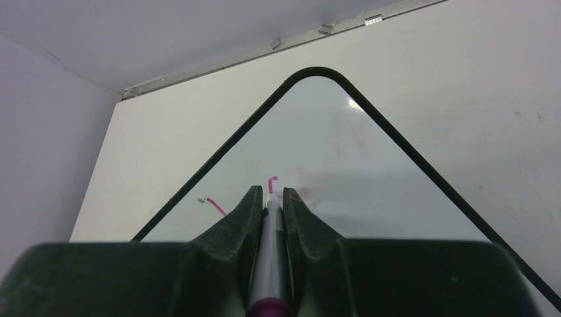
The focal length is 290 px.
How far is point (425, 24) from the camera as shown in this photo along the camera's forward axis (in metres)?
0.358

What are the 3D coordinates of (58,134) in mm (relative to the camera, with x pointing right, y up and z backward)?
(-533, 58, -688)

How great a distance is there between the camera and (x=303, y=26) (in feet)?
1.562

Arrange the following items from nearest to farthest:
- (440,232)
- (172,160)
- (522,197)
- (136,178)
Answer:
(440,232)
(522,197)
(172,160)
(136,178)

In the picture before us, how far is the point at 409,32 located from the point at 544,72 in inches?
5.95

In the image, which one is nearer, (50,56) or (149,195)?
(149,195)

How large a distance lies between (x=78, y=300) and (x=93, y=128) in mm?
867

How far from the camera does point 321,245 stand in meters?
0.076

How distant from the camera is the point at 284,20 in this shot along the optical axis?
1.562ft

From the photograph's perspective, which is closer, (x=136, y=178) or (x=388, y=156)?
(x=388, y=156)

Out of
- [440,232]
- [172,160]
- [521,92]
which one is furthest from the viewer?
[172,160]

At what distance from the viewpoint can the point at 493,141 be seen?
273mm

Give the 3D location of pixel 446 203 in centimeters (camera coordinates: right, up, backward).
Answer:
(10.0, -2.7, -16.8)

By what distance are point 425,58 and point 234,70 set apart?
0.329 meters

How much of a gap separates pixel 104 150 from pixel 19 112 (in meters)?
0.184

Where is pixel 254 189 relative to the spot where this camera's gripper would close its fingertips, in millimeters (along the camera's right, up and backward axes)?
(-9, 3, 10)

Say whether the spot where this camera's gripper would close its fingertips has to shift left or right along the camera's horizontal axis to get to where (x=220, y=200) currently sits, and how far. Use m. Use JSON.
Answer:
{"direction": "left", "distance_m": 0.037}

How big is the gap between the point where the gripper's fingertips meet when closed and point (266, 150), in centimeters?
4.8

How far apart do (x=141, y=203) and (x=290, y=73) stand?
37.2 cm

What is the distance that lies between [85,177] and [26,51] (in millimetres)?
315

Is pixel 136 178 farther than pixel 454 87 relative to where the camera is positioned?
Yes

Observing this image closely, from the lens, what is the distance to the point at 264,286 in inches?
3.06

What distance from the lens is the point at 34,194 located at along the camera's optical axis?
0.642m

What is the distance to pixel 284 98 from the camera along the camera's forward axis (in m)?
0.186

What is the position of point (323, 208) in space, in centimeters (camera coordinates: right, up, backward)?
(2.9, -3.3, -18.8)

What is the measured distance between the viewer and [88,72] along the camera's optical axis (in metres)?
0.718

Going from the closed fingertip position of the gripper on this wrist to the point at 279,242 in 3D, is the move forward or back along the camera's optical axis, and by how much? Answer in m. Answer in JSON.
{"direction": "back", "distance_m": 0.048}
